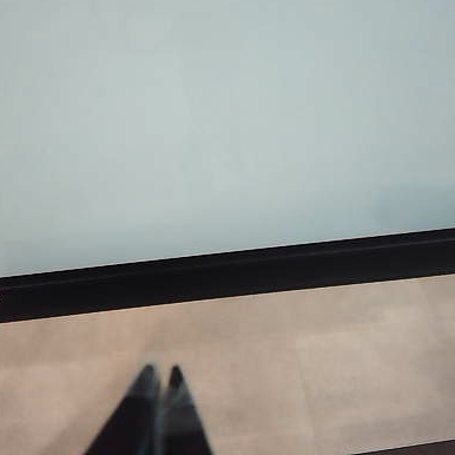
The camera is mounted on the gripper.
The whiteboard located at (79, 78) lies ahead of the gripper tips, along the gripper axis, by 0.240 metres.
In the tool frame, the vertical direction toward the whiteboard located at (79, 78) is down.
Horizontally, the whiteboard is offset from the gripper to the left.
